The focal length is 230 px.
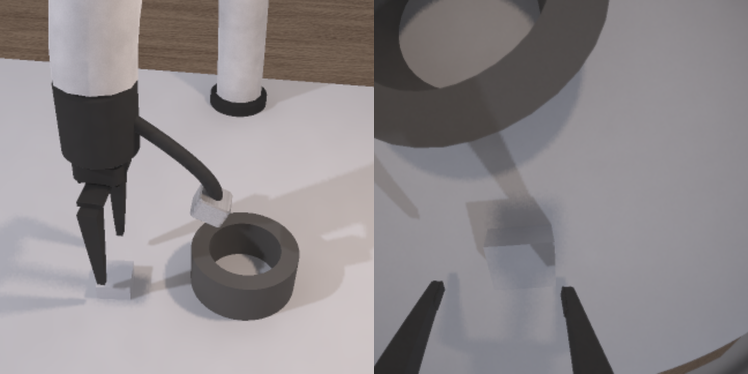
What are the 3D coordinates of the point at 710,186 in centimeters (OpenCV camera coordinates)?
(11.2, 0.0, 14.7)

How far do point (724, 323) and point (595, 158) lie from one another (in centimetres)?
39.4

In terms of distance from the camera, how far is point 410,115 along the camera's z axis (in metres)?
0.06

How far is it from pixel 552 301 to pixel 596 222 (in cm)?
7.8

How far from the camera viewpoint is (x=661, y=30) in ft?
0.33

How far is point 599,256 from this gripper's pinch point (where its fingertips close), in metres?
0.07

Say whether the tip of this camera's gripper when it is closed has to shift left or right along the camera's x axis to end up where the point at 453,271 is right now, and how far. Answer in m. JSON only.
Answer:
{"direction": "left", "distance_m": 0.044}

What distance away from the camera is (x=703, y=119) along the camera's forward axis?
126mm

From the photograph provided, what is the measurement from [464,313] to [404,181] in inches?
4.99

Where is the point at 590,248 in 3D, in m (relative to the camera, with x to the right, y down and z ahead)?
(0.021, 0.041, 0.150)

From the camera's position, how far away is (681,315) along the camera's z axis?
218 mm

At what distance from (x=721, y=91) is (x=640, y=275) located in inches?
5.89

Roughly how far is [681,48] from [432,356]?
38.5 cm

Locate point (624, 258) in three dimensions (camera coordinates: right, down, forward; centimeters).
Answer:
(4.7, 5.2, 15.9)

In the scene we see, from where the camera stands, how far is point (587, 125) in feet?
0.39

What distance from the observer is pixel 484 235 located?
0.440 ft

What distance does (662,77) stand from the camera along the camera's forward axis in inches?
4.42

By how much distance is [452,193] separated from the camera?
0.12 meters

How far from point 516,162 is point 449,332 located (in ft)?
0.62

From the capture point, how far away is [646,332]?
0.720ft
